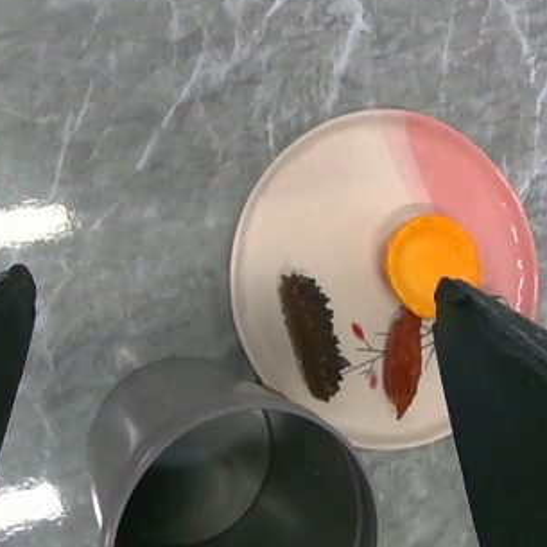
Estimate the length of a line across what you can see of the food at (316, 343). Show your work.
Actual size ≈ 7.2 cm
Opposite edges: (296, 275), (331, 395)
Size in the image = √((331 − 296)² + (395 − 275)²) = 125 px
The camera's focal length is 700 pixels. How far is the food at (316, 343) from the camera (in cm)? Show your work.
Depth = focal length × actual size / size in the image = 700 × 7.2 / 125 = 40.3 cm
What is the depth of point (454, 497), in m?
0.448
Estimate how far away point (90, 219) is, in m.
0.403
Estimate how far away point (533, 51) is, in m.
0.499
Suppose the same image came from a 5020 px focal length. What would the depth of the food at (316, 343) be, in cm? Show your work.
Depth = focal length × actual size / size in the image = 5020 × 7.2 / 125 = 289.2 cm
